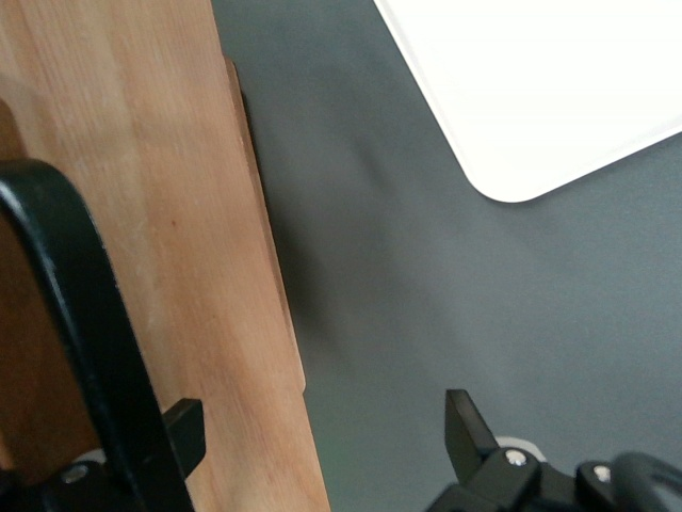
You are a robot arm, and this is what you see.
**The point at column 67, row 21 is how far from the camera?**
11.9 centimetres, roughly.

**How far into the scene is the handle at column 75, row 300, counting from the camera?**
7.6 centimetres from the camera.

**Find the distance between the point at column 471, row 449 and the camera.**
10.6 centimetres from the camera.

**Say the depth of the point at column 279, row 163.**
The camera is 37.7 centimetres from the point at column 279, row 163.

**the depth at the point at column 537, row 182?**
28.4 centimetres or so.

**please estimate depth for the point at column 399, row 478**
43.5 centimetres or so.

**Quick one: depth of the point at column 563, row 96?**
The camera is 26.2 centimetres from the point at column 563, row 96.

